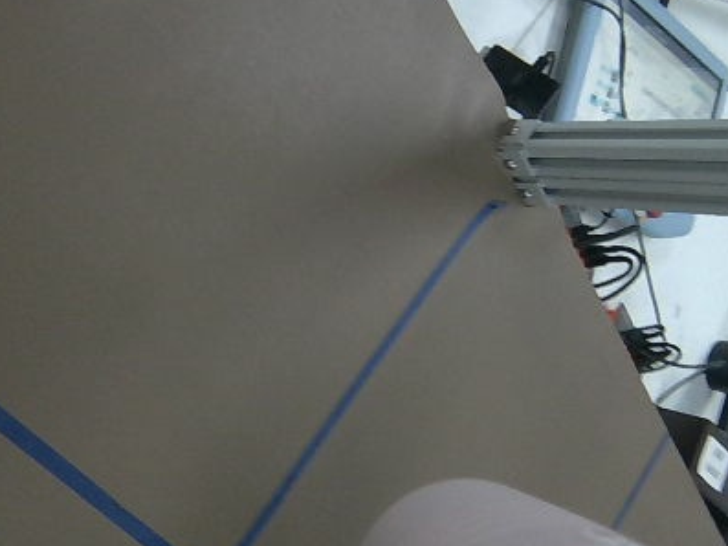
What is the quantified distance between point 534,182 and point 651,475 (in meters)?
0.401

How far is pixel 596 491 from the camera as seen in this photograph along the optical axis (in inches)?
32.49

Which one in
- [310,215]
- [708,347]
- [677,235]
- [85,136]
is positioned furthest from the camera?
[708,347]

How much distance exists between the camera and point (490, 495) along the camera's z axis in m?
0.223

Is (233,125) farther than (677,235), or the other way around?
(677,235)

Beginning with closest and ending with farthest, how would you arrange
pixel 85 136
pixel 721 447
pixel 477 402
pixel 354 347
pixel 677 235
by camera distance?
pixel 85 136 < pixel 354 347 < pixel 477 402 < pixel 677 235 < pixel 721 447

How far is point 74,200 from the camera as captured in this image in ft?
1.411

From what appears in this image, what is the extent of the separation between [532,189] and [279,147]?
0.759 feet

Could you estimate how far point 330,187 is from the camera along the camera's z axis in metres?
0.548

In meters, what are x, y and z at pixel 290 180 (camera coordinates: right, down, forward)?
(-0.045, -0.057, 0.525)

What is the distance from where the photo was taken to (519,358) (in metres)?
0.711

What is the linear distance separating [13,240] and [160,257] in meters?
0.083

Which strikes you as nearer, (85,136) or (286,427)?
(85,136)

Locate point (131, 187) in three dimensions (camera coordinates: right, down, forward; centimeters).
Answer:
(-12.5, -4.6, 45.1)

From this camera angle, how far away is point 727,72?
103.3 centimetres

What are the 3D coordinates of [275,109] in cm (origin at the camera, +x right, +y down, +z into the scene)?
(-5.3, -9.9, 51.1)

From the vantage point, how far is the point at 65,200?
1.400 ft

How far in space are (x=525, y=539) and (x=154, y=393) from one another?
1.057 ft

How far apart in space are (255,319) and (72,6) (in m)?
0.208

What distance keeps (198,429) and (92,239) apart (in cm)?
13.5

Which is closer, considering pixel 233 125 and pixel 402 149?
pixel 233 125

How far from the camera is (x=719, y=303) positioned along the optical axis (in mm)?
1180

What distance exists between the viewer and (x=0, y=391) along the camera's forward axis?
1.364 feet
